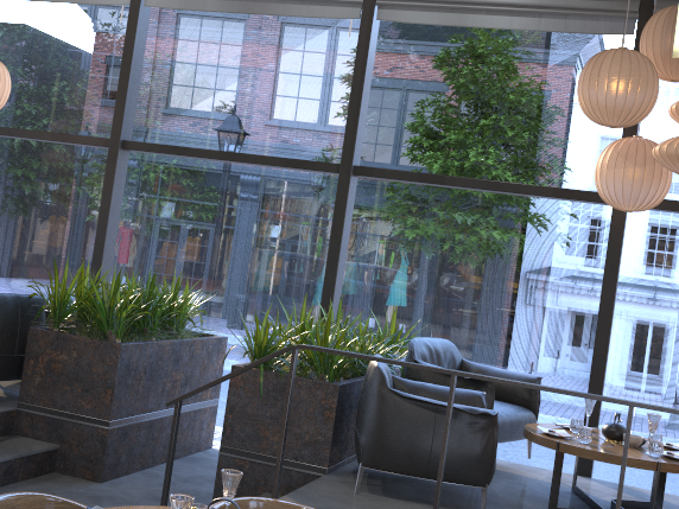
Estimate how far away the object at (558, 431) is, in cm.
624.0
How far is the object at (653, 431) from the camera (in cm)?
605.1
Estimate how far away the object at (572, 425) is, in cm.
667.8
